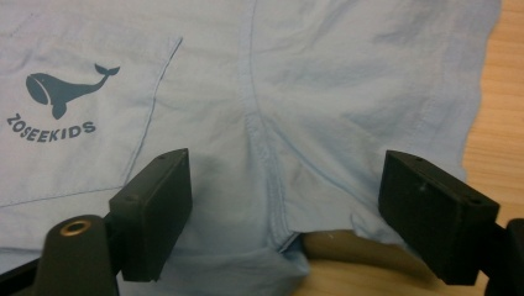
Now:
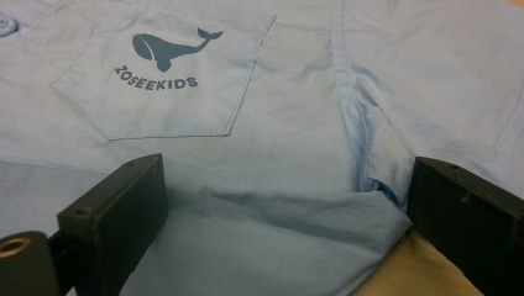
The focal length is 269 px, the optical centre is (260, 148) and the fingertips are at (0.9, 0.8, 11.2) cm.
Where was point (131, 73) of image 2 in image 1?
[24, 123]
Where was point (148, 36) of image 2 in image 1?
[44, 76]
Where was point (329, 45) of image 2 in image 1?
[235, 73]
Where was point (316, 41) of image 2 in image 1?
[222, 70]
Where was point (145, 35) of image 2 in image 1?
[40, 74]
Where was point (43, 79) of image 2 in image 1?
out of view
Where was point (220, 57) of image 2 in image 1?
[119, 95]
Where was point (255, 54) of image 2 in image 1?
[155, 91]
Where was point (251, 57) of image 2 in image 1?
[151, 94]
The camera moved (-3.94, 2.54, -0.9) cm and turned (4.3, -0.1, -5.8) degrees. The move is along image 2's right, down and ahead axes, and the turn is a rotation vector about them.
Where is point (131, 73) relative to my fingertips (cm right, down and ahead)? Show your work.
Match in image 1: (24, 123)
Lens distortion: small
With the camera's turn undone = (24, 123) rotated by (-4.3, 0.1, 5.8) degrees = (29, 120)
Shift in x = 29 - 131 = -102 px
Pixels from centre = 29 - 260 = -231 px
Depth = (focal length * move right - pixels from centre * move ahead) / shift = (269 * (-3.94) - (-231) * (-0.9)) / (-102) = (-1059.86 - 207.9) / (-102) = -1267.76 / (-102) = 12.4 cm
Right of the camera = (x - centre x) * depth / focal length = (131 - 260) * 12.4 / 269 = -5.9 cm
Down from the camera = (y - centre y) * depth / focal length = (73 - 148) * 12.4 / 269 = -3.5 cm
Offset = (right, down, depth) - fingertips = (-5.9, -3.5, 12.4) - (0.9, 0.8, 11.2) = (-6.8, -4.3, 1.2) cm
Between the fingers? no
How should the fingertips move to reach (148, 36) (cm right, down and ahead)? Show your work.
Match in image 1: (44, 76)
Lens distortion: small
With the camera's turn undone = (44, 76) rotated by (-4.3, 0.1, 5.8) degrees = (56, 76)
Shift in x = 56 - 148 = -92 px
Pixels from centre = 56 - 260 = -204 px
Depth = (focal length * move right - pixels from centre * move ahead) / shift = (269 * (-3.94) - (-204) * (-0.9)) / (-92) = (-1059.86 - 183.6) / (-92) = -1243.46 / (-92) = 13.5 cm
Right of the camera = (x - centre x) * depth / focal length = (148 - 260) * 13.5 / 269 = -5.6 cm
Down from the camera = (y - centre y) * depth / focal length = (36 - 148) * 13.5 / 269 = -5.6 cm
Offset = (right, down, depth) - fingertips = (-5.6, -5.6, 13.5) - (0.9, 0.8, 11.2) = (-6.5, -6.4, 2.3) cm
Between the fingers? no
